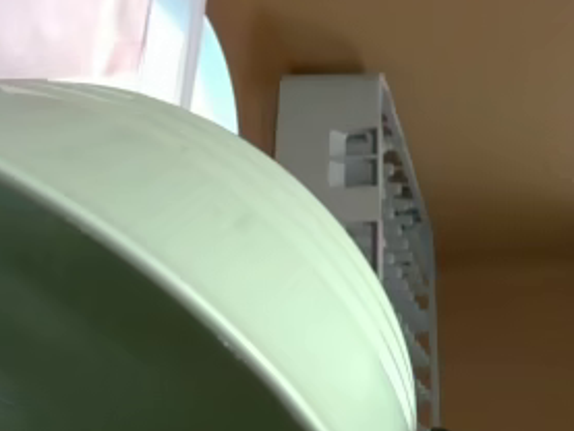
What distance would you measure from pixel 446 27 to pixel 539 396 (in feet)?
2.274

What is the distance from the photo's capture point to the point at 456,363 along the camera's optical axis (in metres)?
1.106

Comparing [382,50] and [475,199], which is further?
[475,199]

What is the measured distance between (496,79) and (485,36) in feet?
0.227

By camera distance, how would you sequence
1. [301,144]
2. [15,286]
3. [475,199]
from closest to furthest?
[15,286]
[301,144]
[475,199]

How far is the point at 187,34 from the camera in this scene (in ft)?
0.779

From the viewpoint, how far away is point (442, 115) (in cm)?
74.4

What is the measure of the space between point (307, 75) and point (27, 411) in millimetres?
595

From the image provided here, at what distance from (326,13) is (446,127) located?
0.223m

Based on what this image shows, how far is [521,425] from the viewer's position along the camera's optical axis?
104.1cm

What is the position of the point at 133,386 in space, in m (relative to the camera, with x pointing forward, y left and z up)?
(0.140, 0.029, -0.034)

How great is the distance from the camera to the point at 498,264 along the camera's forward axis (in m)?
1.128

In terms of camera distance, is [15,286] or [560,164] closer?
[15,286]

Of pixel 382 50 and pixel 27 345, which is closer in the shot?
pixel 27 345

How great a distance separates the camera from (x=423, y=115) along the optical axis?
748 millimetres

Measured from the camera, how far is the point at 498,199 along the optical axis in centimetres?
90.8

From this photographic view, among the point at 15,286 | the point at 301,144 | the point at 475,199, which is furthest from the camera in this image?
the point at 475,199

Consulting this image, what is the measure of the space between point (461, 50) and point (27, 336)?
0.580 metres

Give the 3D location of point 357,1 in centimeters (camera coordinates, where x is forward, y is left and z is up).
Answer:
(60.0, -6.4, 19.1)

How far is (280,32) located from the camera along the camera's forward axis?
0.649 meters

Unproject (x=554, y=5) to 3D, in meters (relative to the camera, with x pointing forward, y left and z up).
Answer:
(0.571, -0.238, 0.189)

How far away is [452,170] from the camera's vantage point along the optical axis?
0.849 metres
